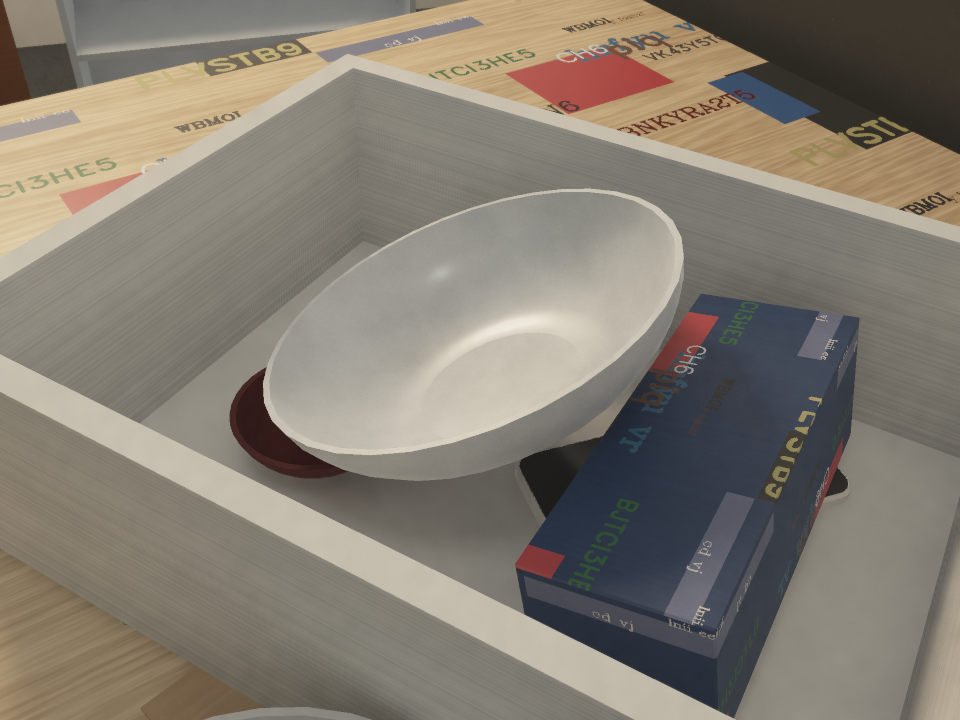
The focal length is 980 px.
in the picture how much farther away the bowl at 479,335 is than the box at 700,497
12.6 centimeters.
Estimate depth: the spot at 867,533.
46.0 centimeters.
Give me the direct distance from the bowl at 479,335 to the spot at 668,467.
14.4 centimeters.
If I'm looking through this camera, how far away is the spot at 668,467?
38.6 centimeters.
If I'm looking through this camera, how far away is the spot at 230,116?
76.7 centimeters.
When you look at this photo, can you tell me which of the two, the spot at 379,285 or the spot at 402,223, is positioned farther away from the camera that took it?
The spot at 402,223.
